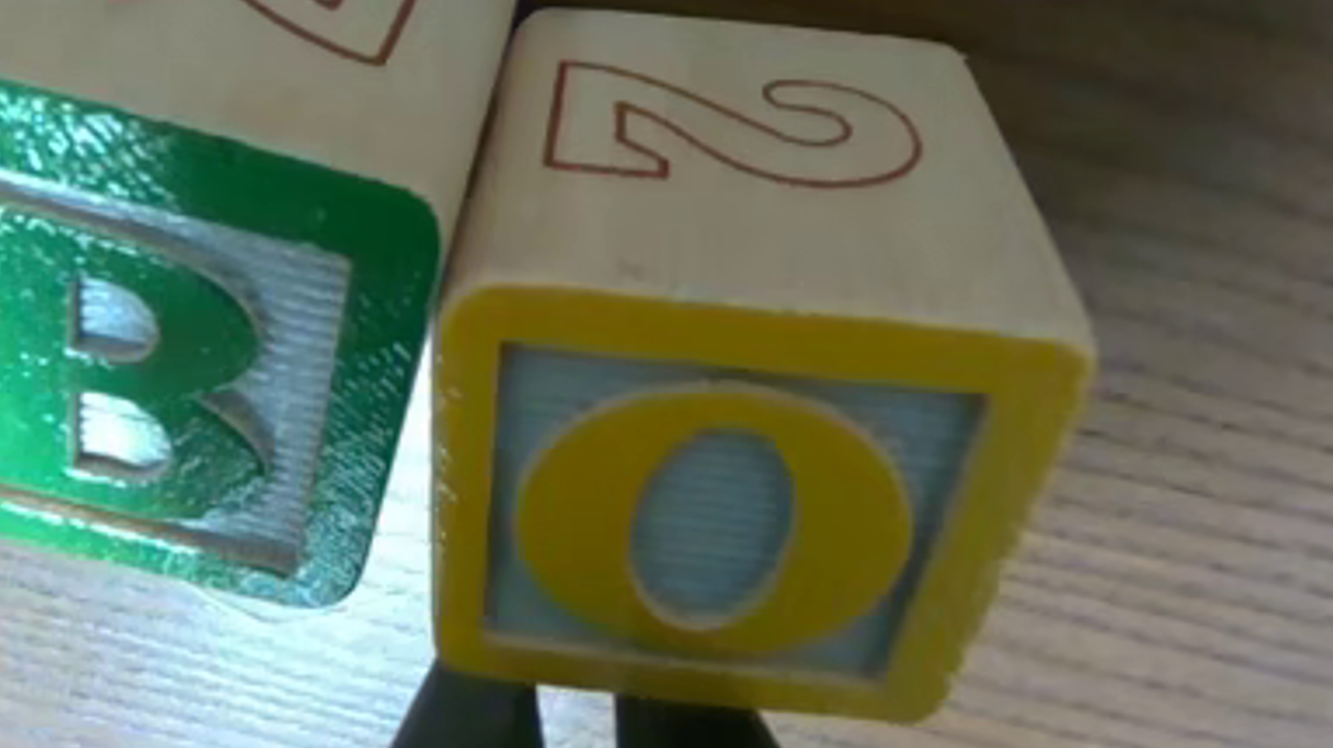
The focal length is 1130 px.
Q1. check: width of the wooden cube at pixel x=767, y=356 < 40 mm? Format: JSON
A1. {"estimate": true}

